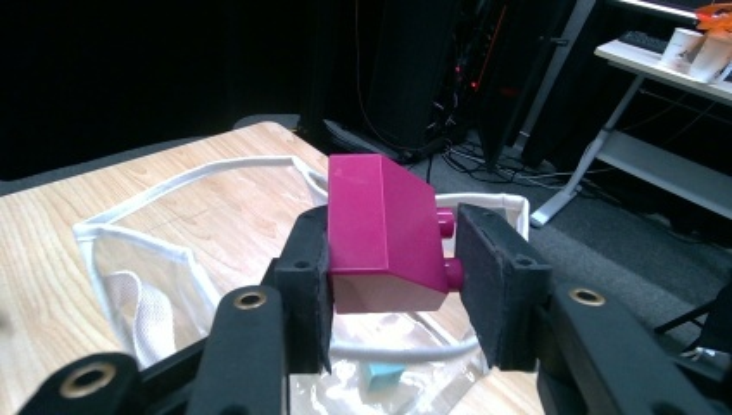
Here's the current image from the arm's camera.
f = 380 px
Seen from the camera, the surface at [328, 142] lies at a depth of 186.8 centimetres.
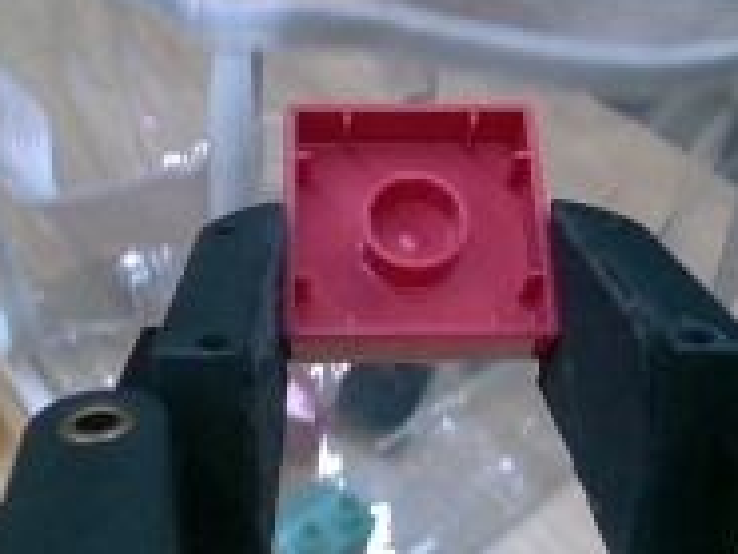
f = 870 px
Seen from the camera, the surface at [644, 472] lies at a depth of 7.7 centimetres.
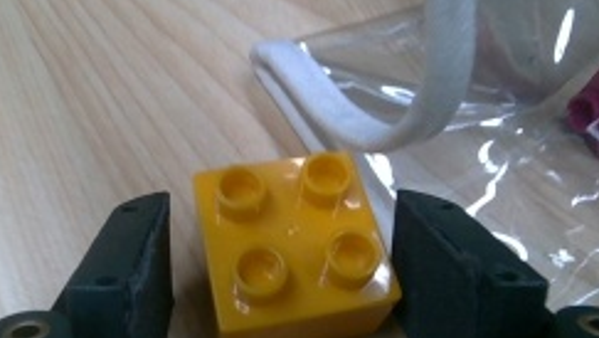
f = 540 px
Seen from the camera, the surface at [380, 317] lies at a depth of 8.6 centimetres.
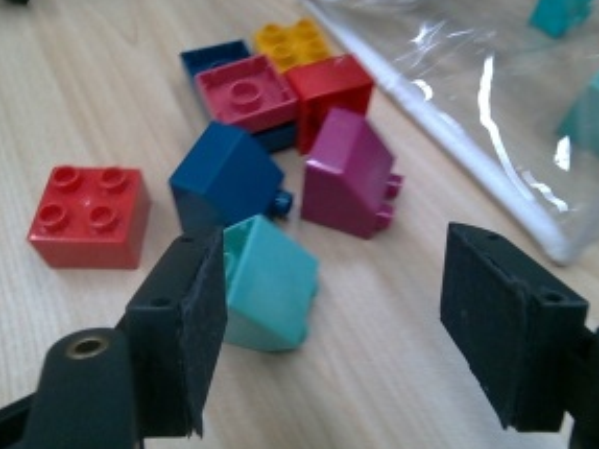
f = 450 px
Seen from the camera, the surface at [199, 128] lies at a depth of 20.2 centimetres.
